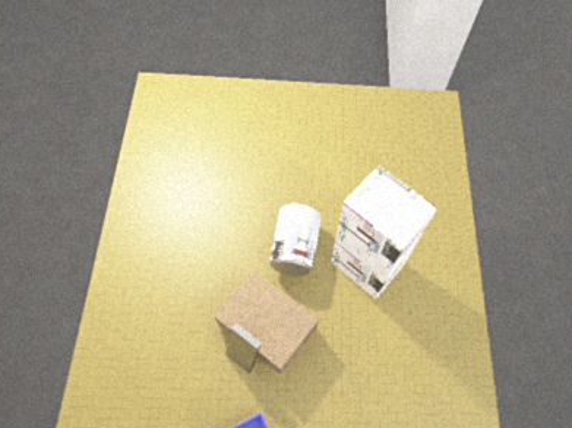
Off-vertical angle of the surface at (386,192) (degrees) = 90
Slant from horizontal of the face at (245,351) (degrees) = 72
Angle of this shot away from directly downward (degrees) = 26
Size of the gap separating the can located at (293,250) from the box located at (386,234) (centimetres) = 3.0
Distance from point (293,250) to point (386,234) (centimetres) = 20.9
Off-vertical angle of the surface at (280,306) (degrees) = 90
